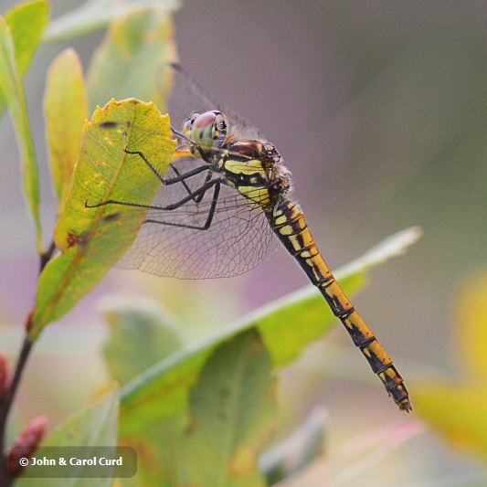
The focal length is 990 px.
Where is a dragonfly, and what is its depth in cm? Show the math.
Pixel: (235, 215)
Endpoints: (169, 102), (410, 409)
Span in pixels = √((410 − 169)² + (409 − 102)²) = 390 px
True span ≈ 3.4 cm
Depth = focal length × true span / span in pixels = 990 × 3.4 / 390 = 8.6 cm
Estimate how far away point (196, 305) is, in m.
0.104
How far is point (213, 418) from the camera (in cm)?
6.7
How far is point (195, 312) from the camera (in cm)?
10.4
